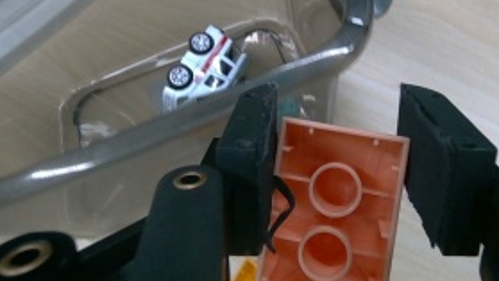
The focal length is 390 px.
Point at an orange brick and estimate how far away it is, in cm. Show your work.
Position in the image: (333, 215)
Opposite edges: (290, 213), (396, 230)
Span in pixels = sqrt((396 - 290)^2 + (230 - 213)^2) = 107 px
Actual span: about 2.5 cm
Depth = focal length * actual span / span in pixels = 390 * 2.5 / 107 = 9.1 cm
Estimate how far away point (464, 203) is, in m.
0.08
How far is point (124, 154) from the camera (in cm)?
14.1
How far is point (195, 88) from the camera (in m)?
0.26
